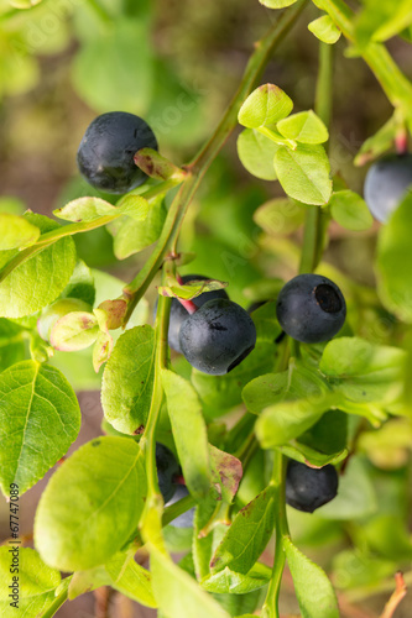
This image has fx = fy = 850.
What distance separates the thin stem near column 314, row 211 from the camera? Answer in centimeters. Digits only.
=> 9.9
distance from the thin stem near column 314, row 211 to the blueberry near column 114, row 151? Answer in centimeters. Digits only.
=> 2.5
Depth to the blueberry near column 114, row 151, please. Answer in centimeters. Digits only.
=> 8.8
